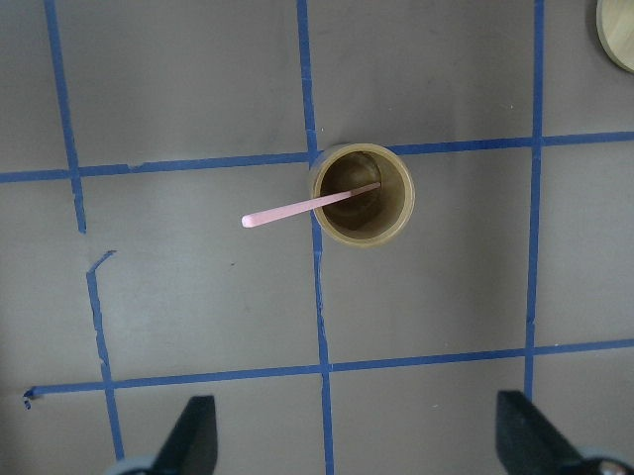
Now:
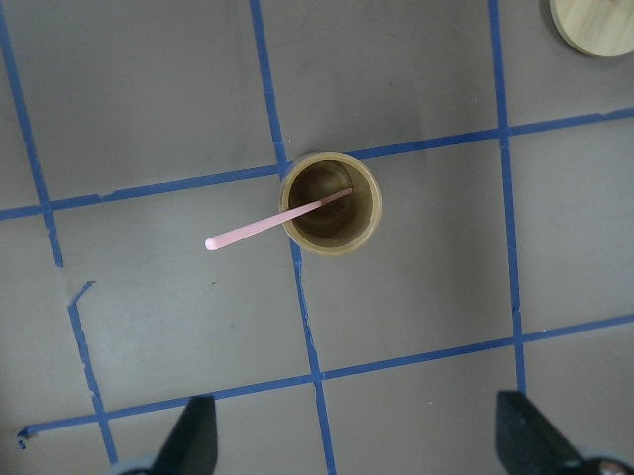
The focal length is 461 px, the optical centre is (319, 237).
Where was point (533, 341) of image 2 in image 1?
[544, 355]
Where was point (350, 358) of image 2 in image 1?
[359, 353]
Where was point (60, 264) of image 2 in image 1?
[83, 231]
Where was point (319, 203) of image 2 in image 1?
[349, 194]
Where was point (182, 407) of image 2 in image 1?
[189, 384]
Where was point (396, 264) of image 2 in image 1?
[415, 264]
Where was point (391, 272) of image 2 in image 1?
[410, 271]
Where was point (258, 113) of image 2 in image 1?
[293, 99]
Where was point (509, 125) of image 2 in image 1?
[543, 134]
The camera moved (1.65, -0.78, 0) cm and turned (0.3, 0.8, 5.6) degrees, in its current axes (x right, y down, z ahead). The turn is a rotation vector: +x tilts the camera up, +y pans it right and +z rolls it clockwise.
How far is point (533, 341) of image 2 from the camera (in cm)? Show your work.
In image 1: (544, 355)
Lens distortion: small
Without the rotation = (544, 355) rotated by (-0.3, -0.8, -5.6) degrees = (547, 335)
Shift in x = 547 - 533 = 14 px
Pixels from centre = 547 - 319 = 228 px
Depth = (focal length · move right - pixels from centre · move ahead) / shift = (461 · 1.65 - 228 · 0) / 14 = (760.65 - 0) / 14 = 760.65 / 14 = 54.3 cm
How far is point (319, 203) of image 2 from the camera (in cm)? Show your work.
In image 1: (349, 194)
Lens distortion: small
Without the rotation = (349, 194) rotated by (-0.3, -0.8, -5.6) degrees = (338, 194)
Shift in x = 338 - 319 = 19 px
Pixels from centre = 338 - 319 = 19 px
Depth = (focal length · move right - pixels from centre · move ahead) / shift = (461 · 1.65 - 19 · 0) / 19 = (760.65 - 0) / 19 = 760.65 / 19 = 40.0 cm
